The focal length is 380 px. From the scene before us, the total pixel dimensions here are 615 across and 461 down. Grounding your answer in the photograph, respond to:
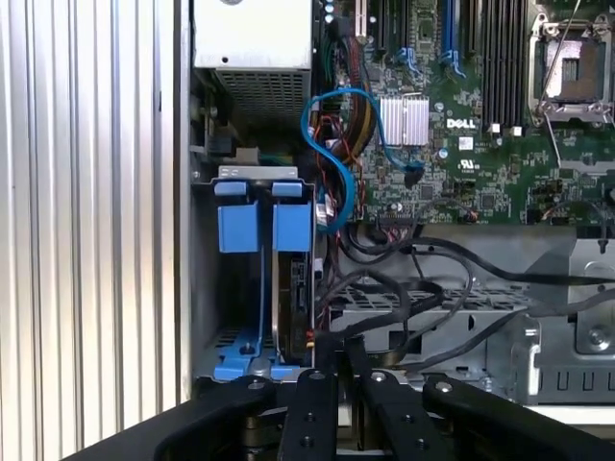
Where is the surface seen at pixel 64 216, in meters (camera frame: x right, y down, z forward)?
(-0.228, -0.018, 0.356)

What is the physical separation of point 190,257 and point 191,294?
22 mm

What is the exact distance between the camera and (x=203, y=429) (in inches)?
3.37

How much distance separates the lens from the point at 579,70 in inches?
13.74

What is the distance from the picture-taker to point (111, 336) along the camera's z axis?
1.190 feet

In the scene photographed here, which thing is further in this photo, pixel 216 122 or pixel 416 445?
pixel 216 122

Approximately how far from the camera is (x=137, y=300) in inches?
14.28

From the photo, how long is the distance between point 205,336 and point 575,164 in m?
0.361

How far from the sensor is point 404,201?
1.154ft

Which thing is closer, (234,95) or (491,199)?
(234,95)

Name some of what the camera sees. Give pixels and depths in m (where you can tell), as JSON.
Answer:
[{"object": "disk", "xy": [292, 288], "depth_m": 0.221}, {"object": "blue wire", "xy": [345, 177]}]

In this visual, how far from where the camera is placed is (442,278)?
0.367 metres

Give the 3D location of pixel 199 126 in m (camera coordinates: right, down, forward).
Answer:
(-0.064, -0.066, 0.227)

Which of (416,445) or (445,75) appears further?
(445,75)

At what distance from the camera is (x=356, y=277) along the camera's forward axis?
1.087 feet

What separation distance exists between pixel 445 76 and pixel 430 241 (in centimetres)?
15.2

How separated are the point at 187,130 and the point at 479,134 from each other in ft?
0.888

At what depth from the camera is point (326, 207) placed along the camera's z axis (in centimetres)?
29.4
